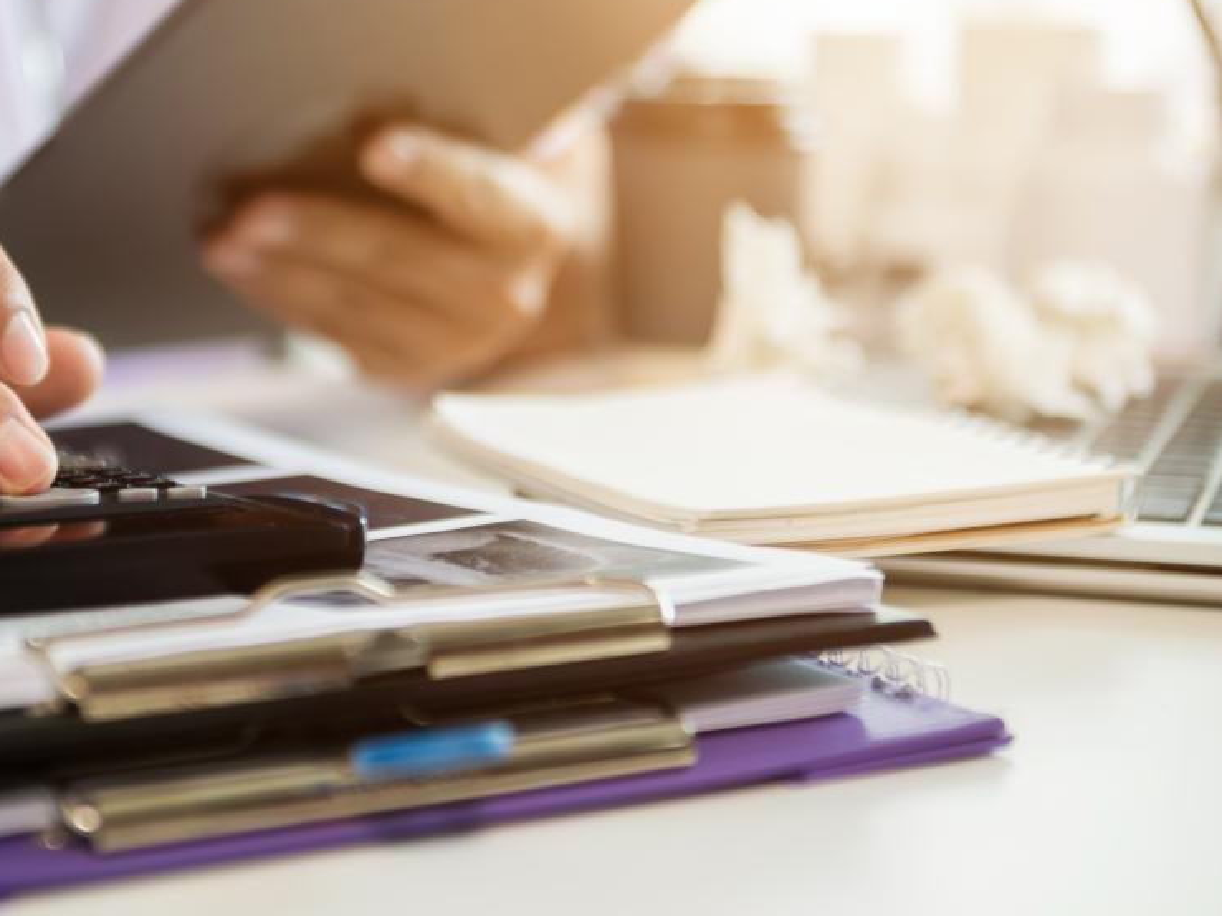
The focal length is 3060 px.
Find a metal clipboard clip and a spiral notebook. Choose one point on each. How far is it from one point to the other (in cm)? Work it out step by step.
Metal clipboard clip: pixel (353, 645), depth ≈ 53.3 cm
Spiral notebook: pixel (787, 463), depth ≈ 71.9 cm
Offset across the image ≈ 10.2 cm
Depth offset = 71.9 − 53.3 = 18.6 cm
Total distance = √(offset across the image² + depth offset²) = √(10.2² + 18.6²) = 21.2 cm
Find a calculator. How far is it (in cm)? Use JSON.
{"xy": [62, 536], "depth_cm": 56.8}
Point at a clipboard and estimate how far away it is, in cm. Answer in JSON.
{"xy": [197, 696], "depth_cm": 52.2}
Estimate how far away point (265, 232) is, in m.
0.984
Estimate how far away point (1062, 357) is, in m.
0.848
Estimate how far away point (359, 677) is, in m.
0.536
